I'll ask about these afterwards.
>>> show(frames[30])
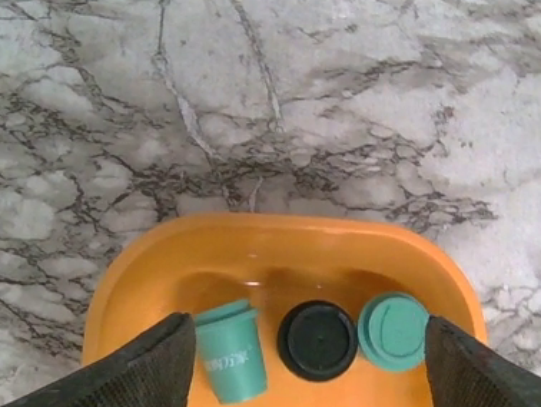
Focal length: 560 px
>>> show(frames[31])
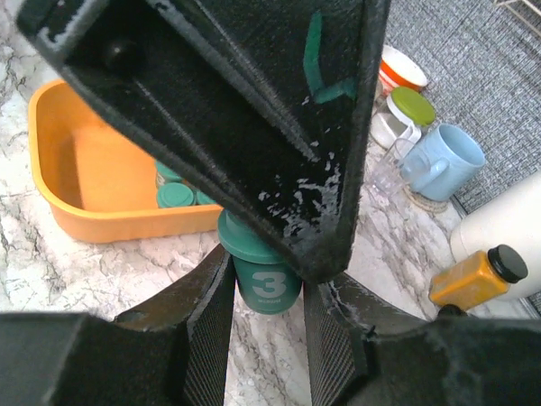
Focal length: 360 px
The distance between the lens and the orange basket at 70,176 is 34.8 centimeters.
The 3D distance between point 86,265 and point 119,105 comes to 28.5 centimeters.
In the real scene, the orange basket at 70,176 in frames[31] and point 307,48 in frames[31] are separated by 34.7 centimeters, point to point.
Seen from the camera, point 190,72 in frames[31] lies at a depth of 6.7 centimeters.
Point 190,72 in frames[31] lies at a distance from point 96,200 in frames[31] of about 31.8 centimeters.
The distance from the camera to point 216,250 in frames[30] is 25.2 centimeters.
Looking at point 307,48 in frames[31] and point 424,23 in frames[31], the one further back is point 424,23 in frames[31].
